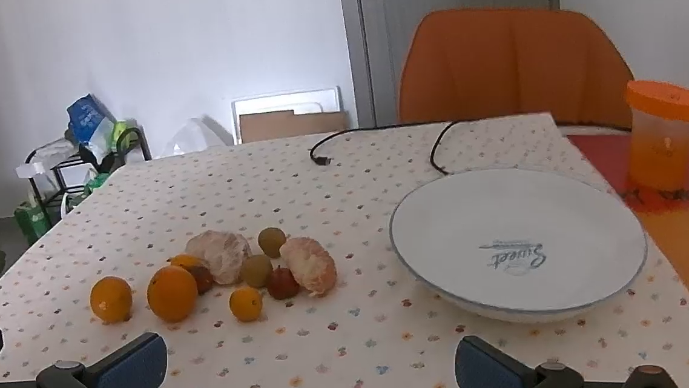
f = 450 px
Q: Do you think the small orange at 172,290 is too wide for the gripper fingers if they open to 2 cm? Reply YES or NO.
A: YES
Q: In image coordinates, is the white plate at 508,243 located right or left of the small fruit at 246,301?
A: right
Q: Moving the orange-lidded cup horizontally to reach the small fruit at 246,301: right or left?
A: left
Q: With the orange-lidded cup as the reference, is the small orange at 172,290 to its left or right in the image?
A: left
